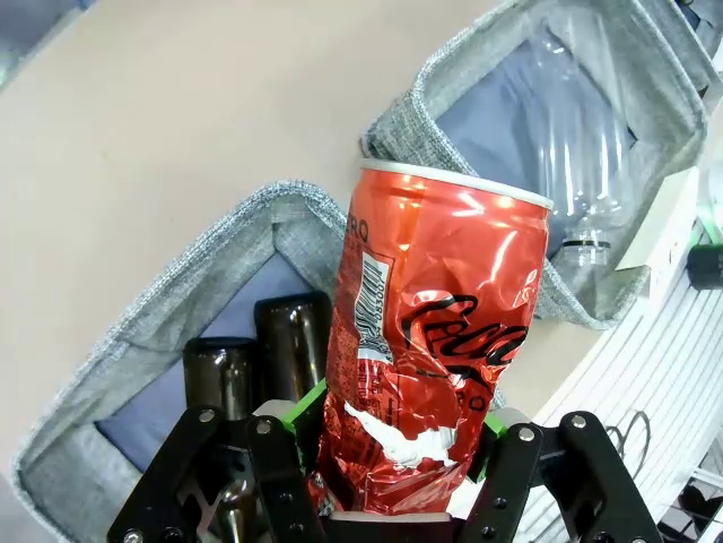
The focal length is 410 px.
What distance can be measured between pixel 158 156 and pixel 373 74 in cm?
18.3

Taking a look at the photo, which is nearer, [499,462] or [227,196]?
[499,462]

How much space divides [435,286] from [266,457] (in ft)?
0.19

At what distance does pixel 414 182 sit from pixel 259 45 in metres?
0.27

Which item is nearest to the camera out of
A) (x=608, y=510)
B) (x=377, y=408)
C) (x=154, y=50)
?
(x=608, y=510)

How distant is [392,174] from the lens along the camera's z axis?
3.51 inches

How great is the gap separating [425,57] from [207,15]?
0.19m

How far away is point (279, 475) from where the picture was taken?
0.280ft

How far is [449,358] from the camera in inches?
3.72

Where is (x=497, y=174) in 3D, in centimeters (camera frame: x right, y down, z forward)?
(13.0, -9.4, 34.3)

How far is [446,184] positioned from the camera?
8.6 cm

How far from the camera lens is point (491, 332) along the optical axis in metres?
0.09

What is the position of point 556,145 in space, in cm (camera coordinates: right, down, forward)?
(20.7, -13.7, 36.6)

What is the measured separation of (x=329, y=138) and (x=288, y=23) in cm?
11.2

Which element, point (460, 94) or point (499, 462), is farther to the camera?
point (460, 94)

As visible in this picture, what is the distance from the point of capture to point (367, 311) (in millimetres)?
98

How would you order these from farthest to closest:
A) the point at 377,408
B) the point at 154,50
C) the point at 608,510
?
the point at 154,50 > the point at 377,408 > the point at 608,510

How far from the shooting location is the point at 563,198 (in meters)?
0.37

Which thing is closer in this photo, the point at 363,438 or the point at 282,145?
the point at 363,438

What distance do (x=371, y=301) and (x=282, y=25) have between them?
29.5 cm

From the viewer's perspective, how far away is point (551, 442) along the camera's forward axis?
100 millimetres

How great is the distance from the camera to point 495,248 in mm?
88

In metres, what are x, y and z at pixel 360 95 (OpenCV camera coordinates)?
(0.007, -0.148, 0.306)
